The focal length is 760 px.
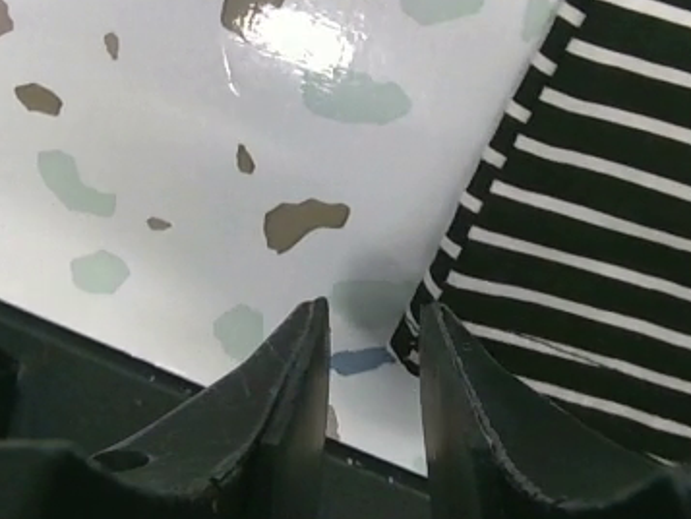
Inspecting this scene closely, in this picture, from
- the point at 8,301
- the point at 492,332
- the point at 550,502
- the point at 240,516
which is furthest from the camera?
the point at 8,301

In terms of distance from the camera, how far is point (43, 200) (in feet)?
0.554

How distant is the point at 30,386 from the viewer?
188mm

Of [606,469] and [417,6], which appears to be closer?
[606,469]

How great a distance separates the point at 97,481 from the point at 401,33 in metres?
0.114

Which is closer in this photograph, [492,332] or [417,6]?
[417,6]

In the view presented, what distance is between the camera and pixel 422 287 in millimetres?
158

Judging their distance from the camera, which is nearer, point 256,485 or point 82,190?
point 256,485

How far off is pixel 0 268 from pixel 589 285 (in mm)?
131

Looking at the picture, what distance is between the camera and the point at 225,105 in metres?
0.152

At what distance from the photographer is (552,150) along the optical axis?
140 mm

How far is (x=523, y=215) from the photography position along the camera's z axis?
0.147 metres

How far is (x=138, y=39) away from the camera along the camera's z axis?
0.150m

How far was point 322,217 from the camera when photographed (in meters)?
0.157

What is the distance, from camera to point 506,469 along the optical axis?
69 mm

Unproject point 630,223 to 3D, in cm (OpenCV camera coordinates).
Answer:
(5.4, -0.7, 14.3)

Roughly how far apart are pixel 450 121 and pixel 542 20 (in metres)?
0.025

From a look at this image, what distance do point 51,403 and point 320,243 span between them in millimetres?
81

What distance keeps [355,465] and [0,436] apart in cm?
8.6

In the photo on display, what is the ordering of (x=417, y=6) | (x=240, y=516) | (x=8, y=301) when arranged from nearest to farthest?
(x=240, y=516) < (x=417, y=6) < (x=8, y=301)

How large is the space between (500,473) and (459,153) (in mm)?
87

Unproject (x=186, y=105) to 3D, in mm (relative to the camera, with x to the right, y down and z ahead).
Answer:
(-32, -31, 153)

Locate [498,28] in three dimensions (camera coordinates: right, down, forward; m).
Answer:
(0.028, -0.042, 0.135)
